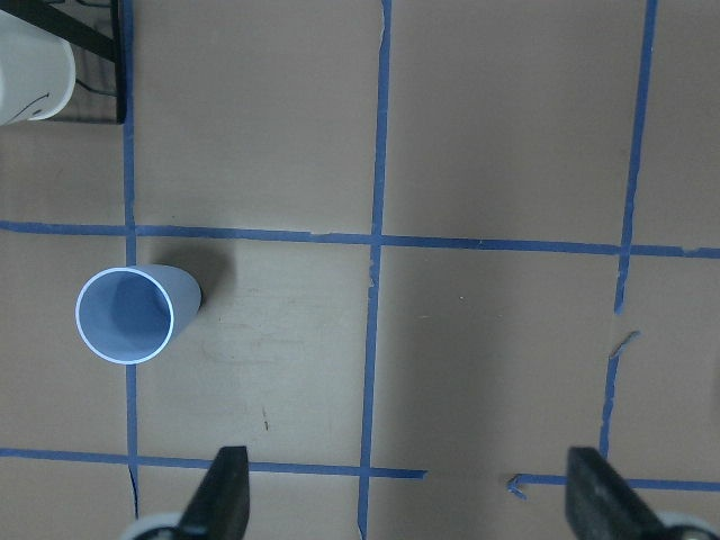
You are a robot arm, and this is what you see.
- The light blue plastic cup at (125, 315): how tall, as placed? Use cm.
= 10.0
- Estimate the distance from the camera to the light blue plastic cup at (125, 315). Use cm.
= 47.7
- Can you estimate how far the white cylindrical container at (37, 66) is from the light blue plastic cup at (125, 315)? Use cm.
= 21.4
